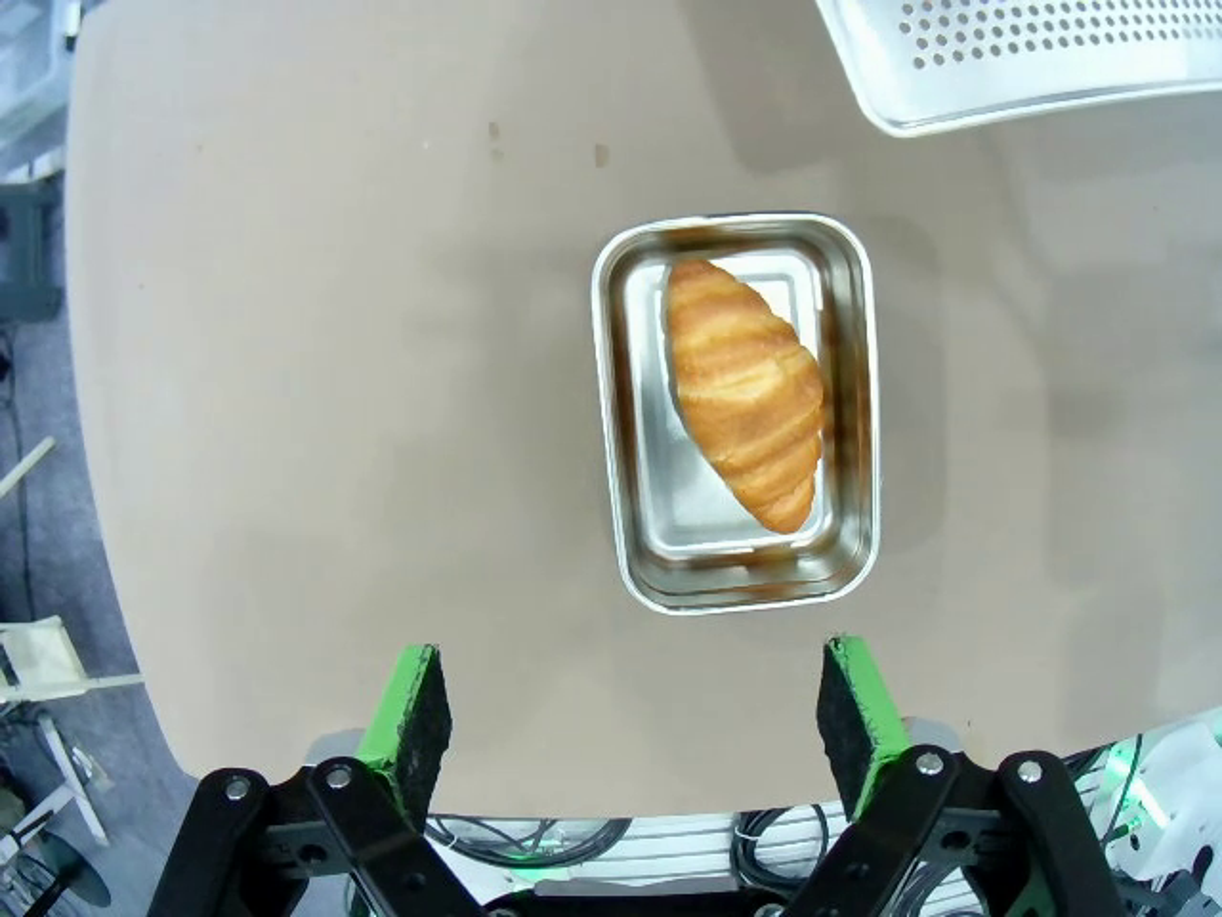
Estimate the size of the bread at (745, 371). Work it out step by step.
Actual size ≈ 12.2 cm
Edges: (737, 280), (760, 522)
Size in pixels = sqrt((760 - 737)^2 + (522 - 280)^2) = 243 px
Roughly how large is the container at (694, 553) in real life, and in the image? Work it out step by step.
Actual size ≈ 19.7 cm
Edges: (726, 217), (752, 608)
Size in pixels = sqrt((752 - 726)^2 + (608 - 217)^2) = 392 px
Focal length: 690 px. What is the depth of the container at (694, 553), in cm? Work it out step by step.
Depth = focal length * actual size / size in pixels = 690 * 19.7 / 392 = 34.7 cm
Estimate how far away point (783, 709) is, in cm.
40.5
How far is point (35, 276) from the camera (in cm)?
111.2
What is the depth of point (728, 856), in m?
0.59
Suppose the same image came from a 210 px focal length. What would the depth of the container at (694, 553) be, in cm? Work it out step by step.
Depth = focal length * actual size / size in pixels = 210 * 19.7 / 392 = 10.6 cm
